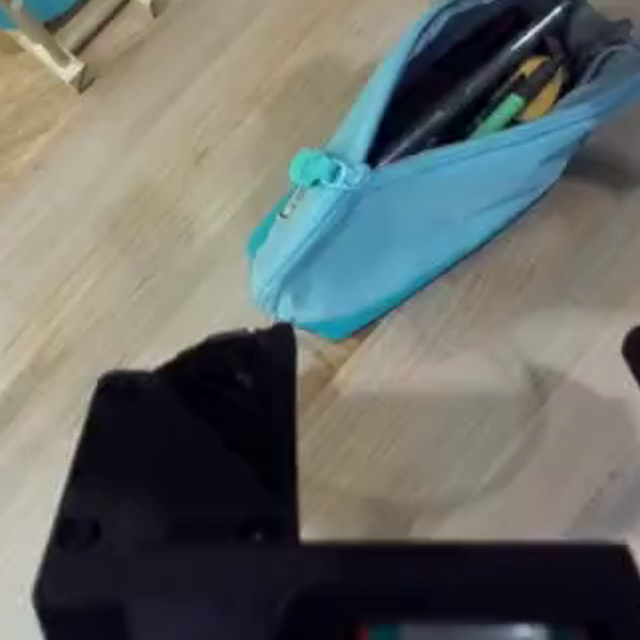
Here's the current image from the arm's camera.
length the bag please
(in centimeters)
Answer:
about 22.7cm
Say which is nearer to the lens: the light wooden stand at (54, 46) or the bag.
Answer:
the bag
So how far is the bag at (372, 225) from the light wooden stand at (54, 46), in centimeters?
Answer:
about 22.6cm
